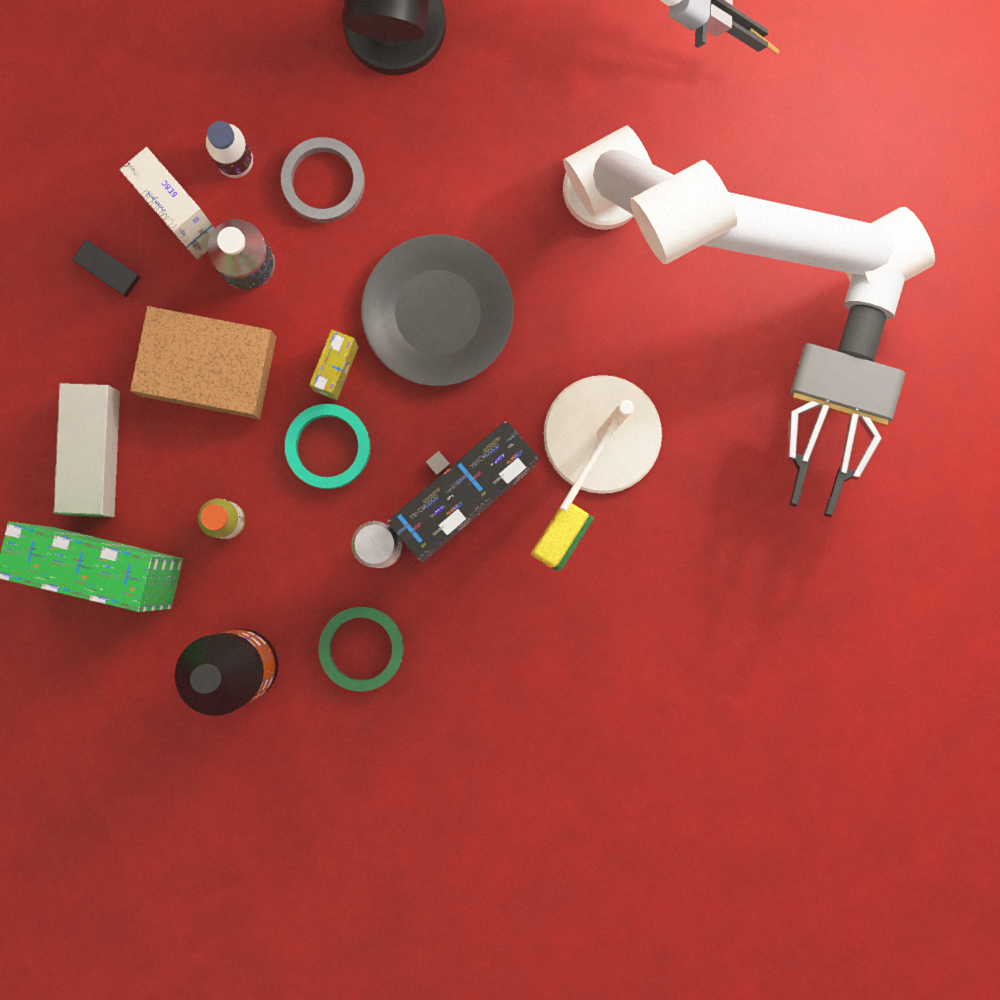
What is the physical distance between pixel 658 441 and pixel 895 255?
0.36 meters

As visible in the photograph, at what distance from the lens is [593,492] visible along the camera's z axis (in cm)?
221.7

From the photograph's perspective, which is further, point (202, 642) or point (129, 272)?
point (129, 272)

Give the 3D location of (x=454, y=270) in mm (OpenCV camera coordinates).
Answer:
(-56, -281, 2228)

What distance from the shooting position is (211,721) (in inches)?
86.81

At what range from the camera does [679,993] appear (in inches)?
86.58

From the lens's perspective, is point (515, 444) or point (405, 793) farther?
point (405, 793)

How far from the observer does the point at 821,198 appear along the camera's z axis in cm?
224.5

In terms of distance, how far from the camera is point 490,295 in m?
2.22

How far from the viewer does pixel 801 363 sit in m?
2.07

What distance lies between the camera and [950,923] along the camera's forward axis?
2208 millimetres

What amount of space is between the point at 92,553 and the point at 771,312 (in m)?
0.87

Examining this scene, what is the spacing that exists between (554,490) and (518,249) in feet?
0.98

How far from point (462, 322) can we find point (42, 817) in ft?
2.58

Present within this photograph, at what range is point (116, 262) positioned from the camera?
2.21 meters

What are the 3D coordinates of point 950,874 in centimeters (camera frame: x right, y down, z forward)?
(54.8, 45.5, 221.0)
